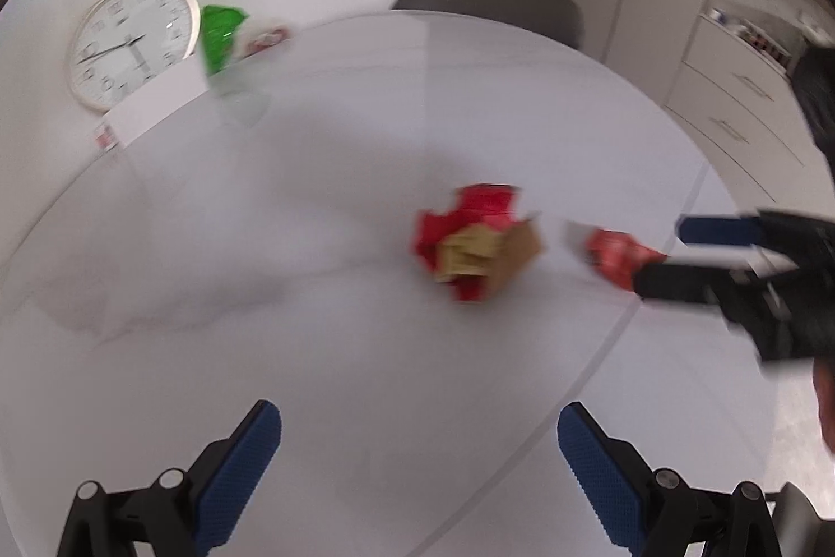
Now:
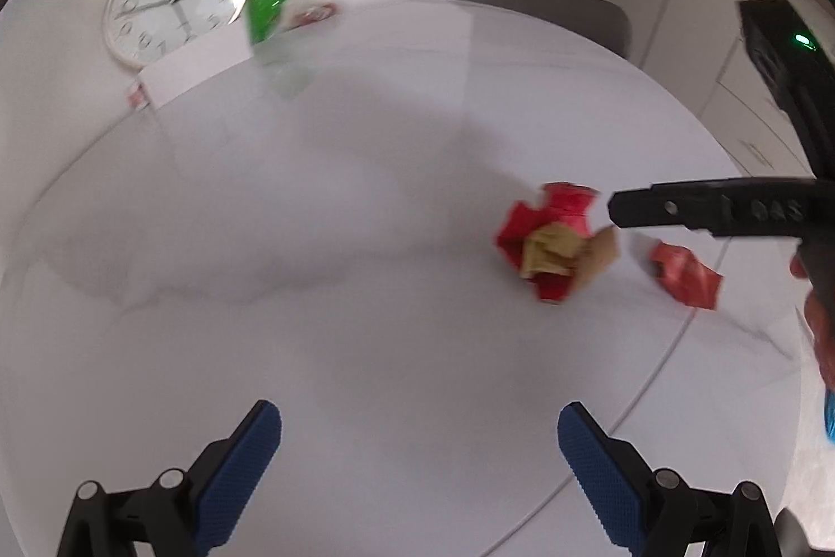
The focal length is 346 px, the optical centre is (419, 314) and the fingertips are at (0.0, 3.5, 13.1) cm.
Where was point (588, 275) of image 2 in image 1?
[508, 272]
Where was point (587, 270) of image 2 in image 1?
[505, 268]
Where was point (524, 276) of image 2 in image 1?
[439, 280]
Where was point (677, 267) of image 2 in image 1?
[615, 253]
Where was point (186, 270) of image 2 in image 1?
[155, 300]
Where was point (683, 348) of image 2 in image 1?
[629, 334]
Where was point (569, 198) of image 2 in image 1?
[488, 198]
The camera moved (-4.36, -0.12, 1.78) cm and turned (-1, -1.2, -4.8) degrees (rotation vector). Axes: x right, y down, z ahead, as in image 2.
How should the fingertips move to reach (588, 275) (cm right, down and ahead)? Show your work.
Match in image 1: (508, 272)
Lens distortion: too large to triangulate
Depth by eye ≈ 19.3 cm
Right of the camera ≈ 10.4 cm
Down from the camera ≈ -2.4 cm
Offset = (right, down, depth) - fingertips = (10.4, -2.4, 19.3) - (0.0, 3.5, 13.1) = (10.4, -5.9, 6.2) cm
Is that point where the fingertips would close? no
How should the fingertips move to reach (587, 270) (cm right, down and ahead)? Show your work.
Match in image 1: (505, 268)
Lens distortion: too large to triangulate
Depth by eye ≈ 19.2 cm
Right of the camera ≈ 10.3 cm
Down from the camera ≈ -2.7 cm
Offset = (right, down, depth) - fingertips = (10.3, -2.7, 19.2) - (0.0, 3.5, 13.1) = (10.3, -6.2, 6.1) cm
Is that point where the fingertips would close? no
